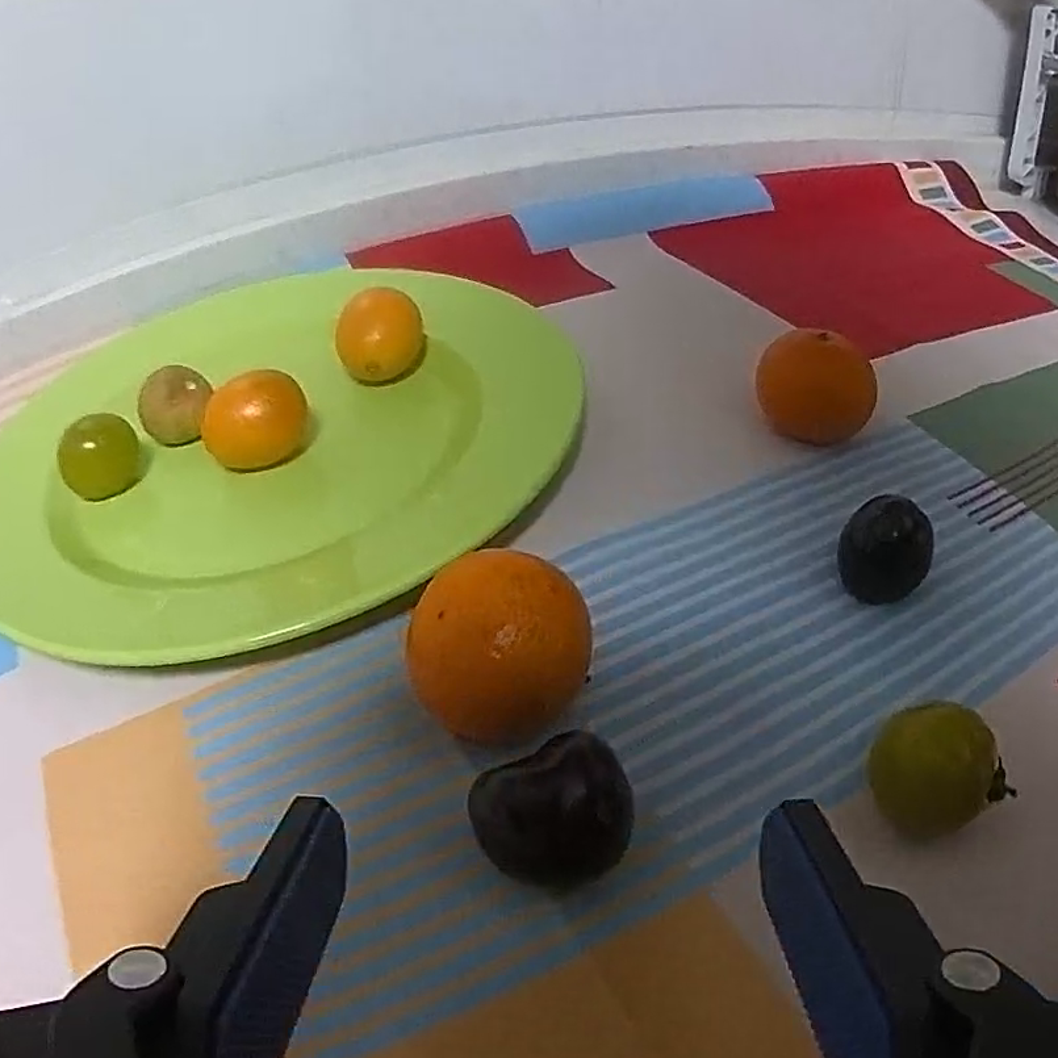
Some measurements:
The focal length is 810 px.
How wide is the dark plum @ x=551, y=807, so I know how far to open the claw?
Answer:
3.0 cm or so.
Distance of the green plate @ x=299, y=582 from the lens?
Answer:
The camera is 19.8 cm from the green plate @ x=299, y=582.
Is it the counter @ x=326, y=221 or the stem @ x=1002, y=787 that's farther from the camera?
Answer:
That's the counter.
